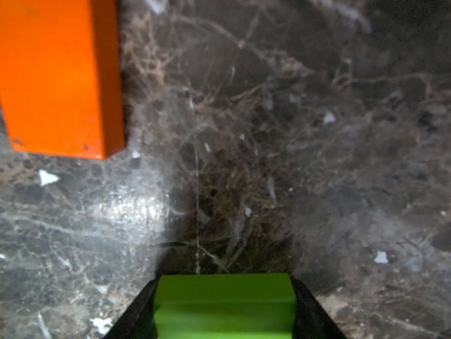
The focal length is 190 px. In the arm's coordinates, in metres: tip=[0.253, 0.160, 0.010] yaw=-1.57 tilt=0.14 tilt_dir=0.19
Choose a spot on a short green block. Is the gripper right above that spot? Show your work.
Short green block: pixel (212, 309)
Where the gripper would land: (223, 287)
Offset right in the picture ≈ -0.005 m
Offset up in the picture ≈ 0.006 m, ignoring height (the point only appears below the landing spot because of the viewpoint)
Picture right, in the arm's axes = (cos(yaw), sin(yaw)) = (cos(-1.57), sin(-1.57)) = (0.001, -1.000)
Picture up, in the arm's axes = (-sin(yaw), cos(yaw)) = (1.000, 0.001)
Move = offset right × picture right + offset up × picture up = -0.005 × (0.001, -1.000) + 0.006 × (1.000, 0.001) = (0.006, 0.005) m
New position = tip + move = (0.253, 0.160) + (0.006, 0.005) = (0.259, 0.165) m
Length of the move = √(0.006² + 0.005²) = 0.008 m
Lined up (within 0.02 m)? 0.008 < 0.02, so yes
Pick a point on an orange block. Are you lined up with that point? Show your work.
Orange block: pixel (52, 41)
Where the gripper would land: (223, 287)
Offset right in the picture ≈ -0.046 m
Offset up in the picture ≈ 0.093 m
Picture right, in the arm's axes = (cos(yaw), sin(yaw)) = (cos(-1.57), sin(-1.57)) = (0.001, -1.000)
Picture up, in the arm's axes = (-sin(yaw), cos(yaw)) = (1.000, 0.001)
Move = offset right × picture right + offset up × picture up = -0.046 × (0.001, -1.000) + 0.093 × (1.000, 0.001) = (0.093, 0.046) m
New position = tip + move = (0.253, 0.160) + (0.093, 0.046) = (0.346, 0.206) m
Length of the move = √(0.093² + 0.046²) = 0.104 m
Lined up (within 0.02 m)? 0.104 ≥ 0.02, so no
